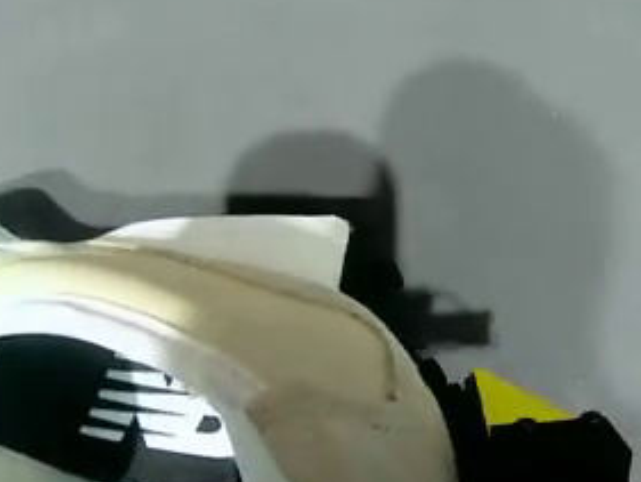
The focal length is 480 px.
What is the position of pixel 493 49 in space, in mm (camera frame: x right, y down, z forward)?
(73, -83, 188)

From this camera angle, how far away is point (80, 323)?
0.255 ft

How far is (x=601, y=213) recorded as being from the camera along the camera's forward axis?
0.623ft

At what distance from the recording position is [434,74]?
19.2cm

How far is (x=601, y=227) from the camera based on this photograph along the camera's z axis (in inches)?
7.50

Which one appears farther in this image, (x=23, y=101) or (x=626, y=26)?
(x=23, y=101)

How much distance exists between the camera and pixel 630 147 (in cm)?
18.5

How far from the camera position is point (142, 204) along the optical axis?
0.21m

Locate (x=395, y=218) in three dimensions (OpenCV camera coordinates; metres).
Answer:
(0.031, -0.009, 0.199)

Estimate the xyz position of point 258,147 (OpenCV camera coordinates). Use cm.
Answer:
(-2.7, -3.9, 20.2)

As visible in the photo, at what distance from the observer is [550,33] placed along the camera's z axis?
0.604 feet

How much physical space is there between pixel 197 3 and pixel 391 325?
0.17m

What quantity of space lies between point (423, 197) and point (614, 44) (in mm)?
118

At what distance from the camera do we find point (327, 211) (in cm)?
20.2

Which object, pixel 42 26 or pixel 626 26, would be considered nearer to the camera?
pixel 626 26

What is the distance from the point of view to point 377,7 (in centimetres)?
19.2

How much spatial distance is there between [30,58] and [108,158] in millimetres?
79

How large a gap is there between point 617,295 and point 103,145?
250 mm

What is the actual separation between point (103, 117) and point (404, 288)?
0.16 m

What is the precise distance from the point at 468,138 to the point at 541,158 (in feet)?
0.11

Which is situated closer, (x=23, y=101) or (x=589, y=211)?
(x=589, y=211)
